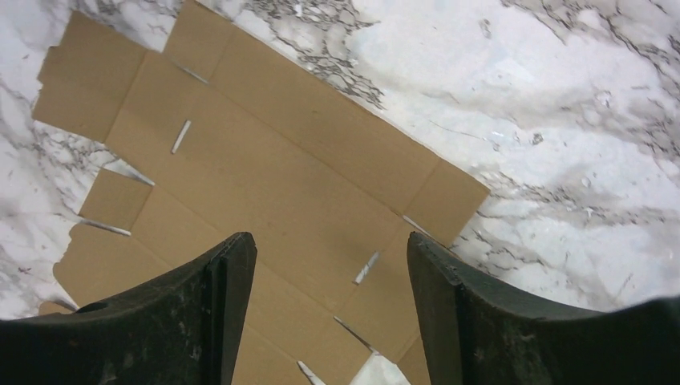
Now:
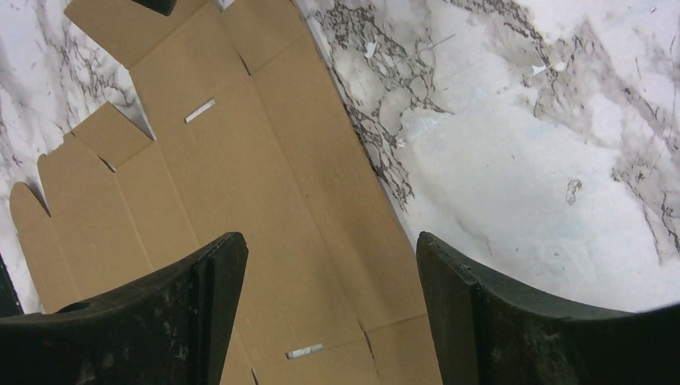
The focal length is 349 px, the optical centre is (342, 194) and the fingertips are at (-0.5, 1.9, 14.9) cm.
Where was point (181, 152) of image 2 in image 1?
[181, 179]
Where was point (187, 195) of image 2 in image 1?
[203, 211]
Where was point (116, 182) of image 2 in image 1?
[136, 242]
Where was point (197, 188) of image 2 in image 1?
[209, 200]
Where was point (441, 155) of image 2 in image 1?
[386, 55]
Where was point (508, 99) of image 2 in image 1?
out of view
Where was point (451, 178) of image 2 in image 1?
[401, 65]
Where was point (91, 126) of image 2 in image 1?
[95, 198]
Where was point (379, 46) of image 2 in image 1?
[304, 4]
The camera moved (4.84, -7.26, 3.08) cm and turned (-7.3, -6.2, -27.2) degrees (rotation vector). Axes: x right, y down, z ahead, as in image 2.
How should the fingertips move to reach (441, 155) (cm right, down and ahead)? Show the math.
In image 1: (386, 55)
Lens distortion: small
Corrected for the turn = (386, 55) rotated by (7.3, 6.2, 27.2) degrees = (503, 46)
Disparity in y = 46 − 155 = -109 px
Pixels from centre = 46 − 194 = -148 px
Depth = (focal length × move down − pixels from centre × move ahead) ÷ disparity = (349 × (-7.26) − (-148) × 3.08) ÷ (-109) = (-2533.74 − (-455.84)) ÷ (-109) = -2077.9 ÷ (-109) = 19.1 cm
Right of the camera = (x − centre x) × depth ÷ focal length = (441 − 342) × 19.1 ÷ 349 = 5.4 cm
Down from the camera = (y − centre y) × depth ÷ focal length = (155 − 194) × 19.1 ÷ 349 = -2.1 cm
From the fingertips = (right, down, depth) − fingertips = (5.4, -2.1, 19.1) − (-0.5, 1.9, 14.9) = (5.9, -4.0, 4.2) cm
If I closed now, would that point be between the fingertips? no
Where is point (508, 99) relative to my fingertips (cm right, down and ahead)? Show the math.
In image 1: out of view, so can't triangulate
Depth ≈ 17.4 cm
Right of the camera = (x − centre x) × depth ÷ focal length = (508 − 342) × 17.4 ÷ 349 = 8.3 cm
Down from the camera = (y − centre y) × depth ÷ focal length = (99 − 194) × 17.4 ÷ 349 = -4.7 cm
From the fingertips = (right, down, depth) − fingertips = (8.3, -4.7, 17.4) − (-0.5, 1.9, 14.9) = (8.8, -6.6, 2.5) cm
If I closed now, would that point be between the fingertips? no
